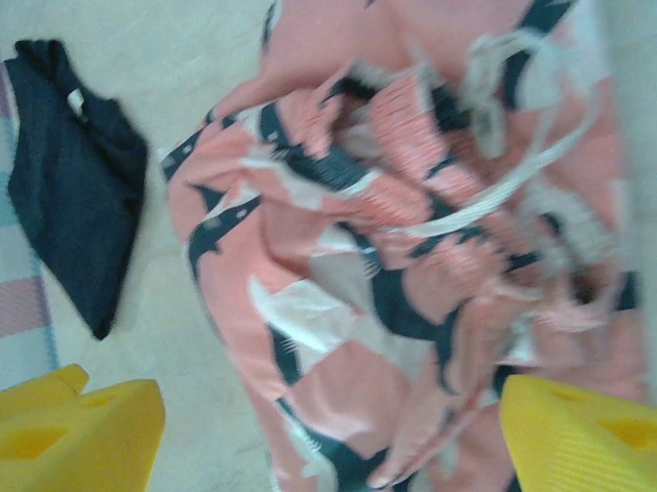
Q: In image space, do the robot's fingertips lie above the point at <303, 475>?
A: Yes.
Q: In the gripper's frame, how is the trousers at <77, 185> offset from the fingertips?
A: Left: 25.8 cm, down: 5.3 cm, forward: 33.2 cm.
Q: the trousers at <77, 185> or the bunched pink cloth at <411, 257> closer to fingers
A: The bunched pink cloth.
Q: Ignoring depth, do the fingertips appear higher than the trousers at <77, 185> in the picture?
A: No.
